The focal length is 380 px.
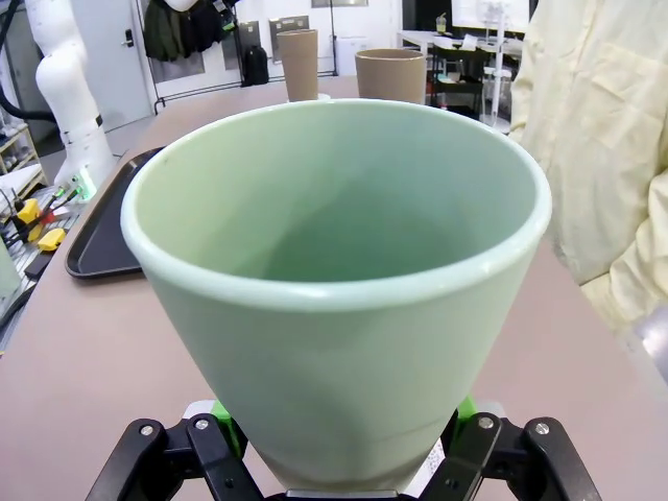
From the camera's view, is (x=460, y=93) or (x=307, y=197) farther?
(x=460, y=93)

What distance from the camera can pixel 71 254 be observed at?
1.262ft

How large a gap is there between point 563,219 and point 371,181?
1.806 ft

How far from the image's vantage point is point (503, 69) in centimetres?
272.9

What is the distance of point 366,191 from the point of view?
115 millimetres

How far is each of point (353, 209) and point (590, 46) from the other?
1.768 ft

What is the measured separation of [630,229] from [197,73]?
13.768ft

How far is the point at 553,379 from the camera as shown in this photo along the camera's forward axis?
243 millimetres

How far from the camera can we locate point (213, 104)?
847 mm

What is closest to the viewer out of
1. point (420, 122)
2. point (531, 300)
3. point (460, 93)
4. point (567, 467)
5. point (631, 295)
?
point (567, 467)

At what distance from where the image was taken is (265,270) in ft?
0.406

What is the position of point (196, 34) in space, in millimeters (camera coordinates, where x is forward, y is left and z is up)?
(3172, 1391, 2255)

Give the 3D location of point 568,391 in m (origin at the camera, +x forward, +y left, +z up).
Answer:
(0.233, -0.173, -0.098)

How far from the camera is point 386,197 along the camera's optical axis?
114mm

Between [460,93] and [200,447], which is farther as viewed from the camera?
[460,93]

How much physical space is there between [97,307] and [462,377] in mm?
376

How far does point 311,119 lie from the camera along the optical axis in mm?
104

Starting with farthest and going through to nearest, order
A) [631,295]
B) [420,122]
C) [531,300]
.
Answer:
[631,295] > [531,300] > [420,122]

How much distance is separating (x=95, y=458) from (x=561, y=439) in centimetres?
28.7

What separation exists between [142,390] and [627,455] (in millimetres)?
367

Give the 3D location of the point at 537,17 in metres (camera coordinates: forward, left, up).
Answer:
(0.567, -0.400, 0.480)

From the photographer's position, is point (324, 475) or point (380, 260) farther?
point (380, 260)

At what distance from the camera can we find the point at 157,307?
0.329 meters
